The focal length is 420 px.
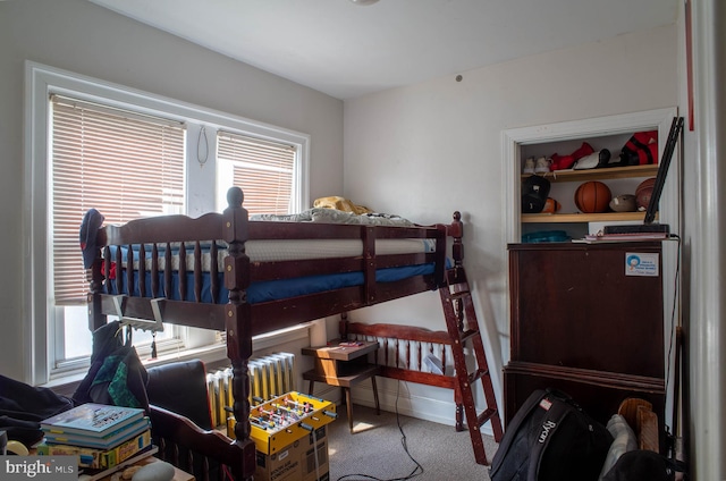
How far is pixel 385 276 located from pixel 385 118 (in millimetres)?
1778

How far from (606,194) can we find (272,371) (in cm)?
263

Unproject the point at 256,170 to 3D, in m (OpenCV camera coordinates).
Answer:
(-0.77, -0.51, 3.02)

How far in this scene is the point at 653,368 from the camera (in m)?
1.66

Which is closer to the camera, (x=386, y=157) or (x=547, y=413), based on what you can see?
(x=547, y=413)

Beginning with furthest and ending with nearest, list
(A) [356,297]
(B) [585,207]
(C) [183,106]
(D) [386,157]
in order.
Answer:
(D) [386,157], (B) [585,207], (C) [183,106], (A) [356,297]

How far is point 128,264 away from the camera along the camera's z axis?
5.88ft

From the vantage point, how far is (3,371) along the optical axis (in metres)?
1.81

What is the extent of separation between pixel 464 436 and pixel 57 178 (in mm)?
2955

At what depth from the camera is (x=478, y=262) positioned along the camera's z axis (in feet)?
10.1

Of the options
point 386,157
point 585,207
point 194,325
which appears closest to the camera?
point 194,325

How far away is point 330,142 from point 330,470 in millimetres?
2512

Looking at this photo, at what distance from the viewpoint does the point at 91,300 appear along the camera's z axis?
76.4 inches

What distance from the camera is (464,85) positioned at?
3113 mm

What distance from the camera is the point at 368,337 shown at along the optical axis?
353 cm

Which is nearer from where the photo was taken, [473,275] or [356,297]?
[356,297]

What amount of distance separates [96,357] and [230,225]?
36.2 inches

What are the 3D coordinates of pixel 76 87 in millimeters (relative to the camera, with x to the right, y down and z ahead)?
(-1398, -745, 2027)

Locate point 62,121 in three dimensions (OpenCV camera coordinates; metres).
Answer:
(-1.46, -0.58, 2.03)

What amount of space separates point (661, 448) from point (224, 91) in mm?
2929

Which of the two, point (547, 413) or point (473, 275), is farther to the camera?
point (473, 275)

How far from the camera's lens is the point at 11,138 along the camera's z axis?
1.84m

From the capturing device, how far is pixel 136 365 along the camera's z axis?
170cm
